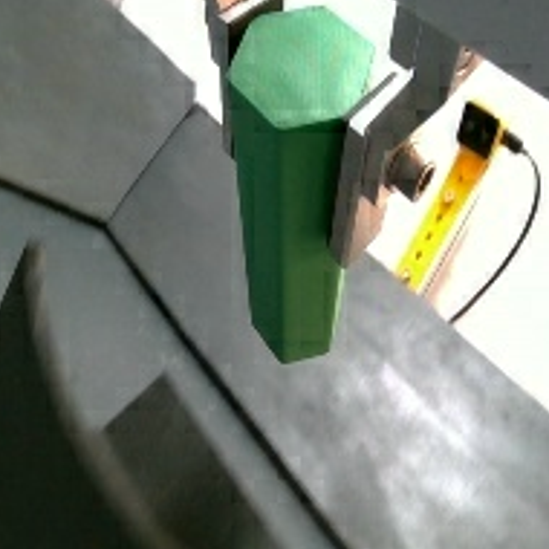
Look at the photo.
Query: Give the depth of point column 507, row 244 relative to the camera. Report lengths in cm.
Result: 51.6 centimetres
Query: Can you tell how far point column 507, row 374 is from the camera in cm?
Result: 40.3 centimetres
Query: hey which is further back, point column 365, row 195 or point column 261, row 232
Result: point column 261, row 232
